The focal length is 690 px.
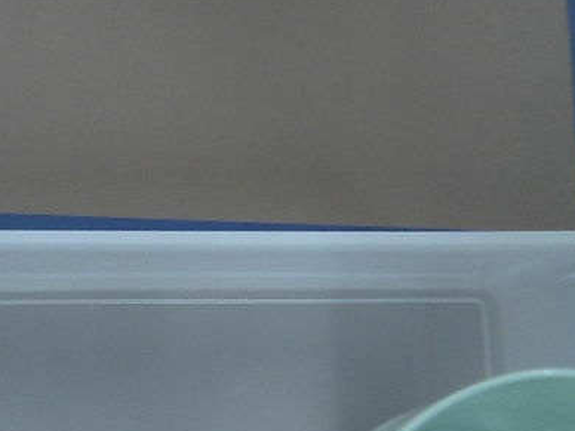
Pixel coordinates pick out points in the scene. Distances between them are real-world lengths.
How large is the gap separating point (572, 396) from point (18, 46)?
29.4 cm

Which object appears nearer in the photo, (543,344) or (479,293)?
(543,344)

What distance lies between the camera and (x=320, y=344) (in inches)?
13.14

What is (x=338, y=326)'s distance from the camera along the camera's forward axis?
0.337 meters

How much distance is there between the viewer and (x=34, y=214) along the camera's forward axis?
1.074 ft

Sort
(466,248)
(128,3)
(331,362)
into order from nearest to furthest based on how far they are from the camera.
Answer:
1. (466,248)
2. (331,362)
3. (128,3)

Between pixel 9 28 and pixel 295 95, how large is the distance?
14.8cm

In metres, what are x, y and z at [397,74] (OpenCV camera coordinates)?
(0.057, -0.073, 0.369)

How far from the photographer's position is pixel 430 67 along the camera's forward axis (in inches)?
14.68

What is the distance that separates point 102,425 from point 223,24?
0.209 metres

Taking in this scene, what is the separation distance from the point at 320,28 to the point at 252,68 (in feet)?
0.139

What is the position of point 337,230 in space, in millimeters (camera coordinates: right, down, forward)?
(25, 8, 348)

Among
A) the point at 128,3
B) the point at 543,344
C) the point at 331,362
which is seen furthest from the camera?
the point at 128,3

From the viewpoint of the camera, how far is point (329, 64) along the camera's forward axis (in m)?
0.365

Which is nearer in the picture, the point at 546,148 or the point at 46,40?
the point at 46,40

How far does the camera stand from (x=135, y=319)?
1.061 ft

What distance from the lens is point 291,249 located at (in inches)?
9.78

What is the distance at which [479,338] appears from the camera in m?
0.346

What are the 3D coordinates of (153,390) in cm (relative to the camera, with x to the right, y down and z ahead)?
(-6.3, 8.3, 31.8)

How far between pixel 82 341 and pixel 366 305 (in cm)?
13.9

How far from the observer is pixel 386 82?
0.368 meters

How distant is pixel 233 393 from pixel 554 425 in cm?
15.9
